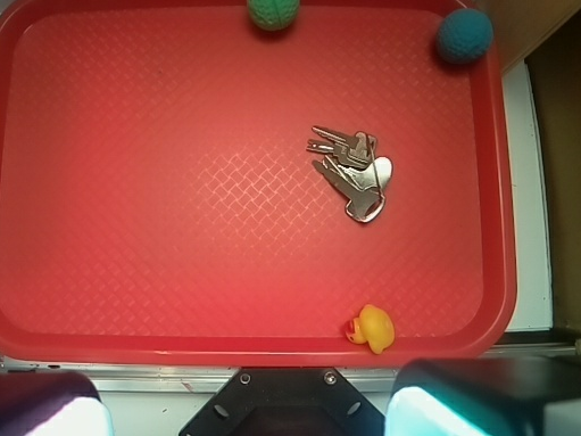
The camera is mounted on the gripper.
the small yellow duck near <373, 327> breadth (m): 0.030
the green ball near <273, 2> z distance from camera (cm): 26.1
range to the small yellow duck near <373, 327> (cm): 24.8
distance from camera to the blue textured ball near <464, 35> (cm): 24.9
